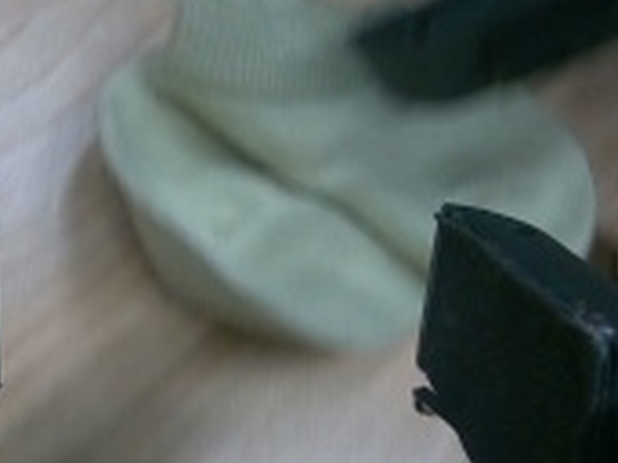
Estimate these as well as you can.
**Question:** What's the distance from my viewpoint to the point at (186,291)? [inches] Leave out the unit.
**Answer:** 5.5

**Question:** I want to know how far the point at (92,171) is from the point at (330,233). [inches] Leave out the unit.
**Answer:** 1.9

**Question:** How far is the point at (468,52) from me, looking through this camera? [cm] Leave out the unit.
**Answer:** 13.3

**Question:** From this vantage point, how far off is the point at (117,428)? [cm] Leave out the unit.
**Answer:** 12.5

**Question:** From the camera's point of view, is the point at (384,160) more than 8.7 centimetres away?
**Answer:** Yes.

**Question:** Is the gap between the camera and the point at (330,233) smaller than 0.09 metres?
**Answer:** No.

